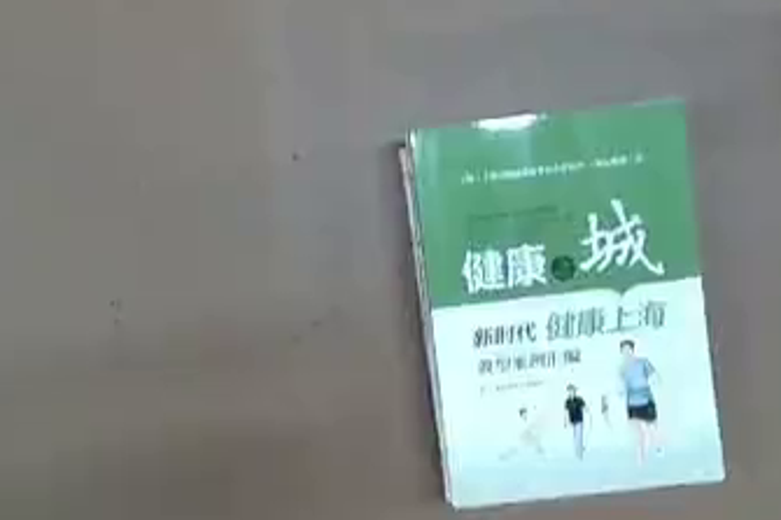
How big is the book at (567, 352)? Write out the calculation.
Actual size: about 23.8 cm
Edge pixels: (540, 115), (583, 492)
Size in the image = sqrt((583 - 540)^2 + (492 - 115)^2) = 379 px
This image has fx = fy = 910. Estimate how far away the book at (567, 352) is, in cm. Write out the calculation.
Depth = focal length * actual size / size in the image = 910 * 23.8 / 379 = 57.1 cm
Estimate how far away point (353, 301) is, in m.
0.606
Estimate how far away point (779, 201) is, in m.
0.605
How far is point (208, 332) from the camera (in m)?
0.607
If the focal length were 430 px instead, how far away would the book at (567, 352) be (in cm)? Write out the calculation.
Depth = focal length * actual size / size in the image = 430 * 23.8 / 379 = 27.0 cm
